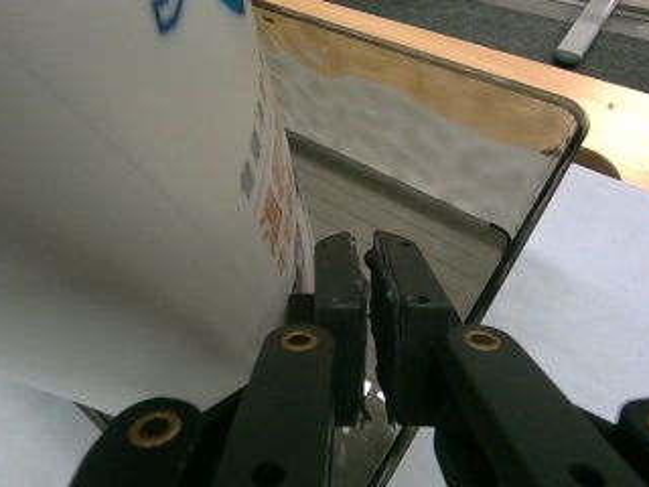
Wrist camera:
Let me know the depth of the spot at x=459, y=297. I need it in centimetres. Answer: 19 cm
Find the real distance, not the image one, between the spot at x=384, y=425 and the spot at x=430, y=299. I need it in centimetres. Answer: 10 cm
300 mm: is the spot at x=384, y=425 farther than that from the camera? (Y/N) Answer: N
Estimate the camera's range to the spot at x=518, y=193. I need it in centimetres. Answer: 18 cm
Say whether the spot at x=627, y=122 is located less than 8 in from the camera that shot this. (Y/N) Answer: N
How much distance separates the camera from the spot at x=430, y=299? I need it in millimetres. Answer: 79 mm
